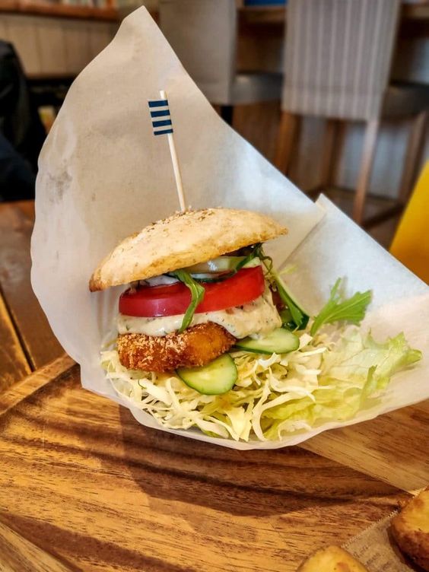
To grasp the toothpick stick, what opening width is needed (mm)?
3 millimeters.
What is the direct line distance between the top bun seen at (182,243) and the cocktail pick seen at (167,129) (mm)?
84 millimeters.
What is the direct line distance between the tomato slice seen at (182,295) and the toothpick stick seen at (175,164) (mm)?
81 millimeters.
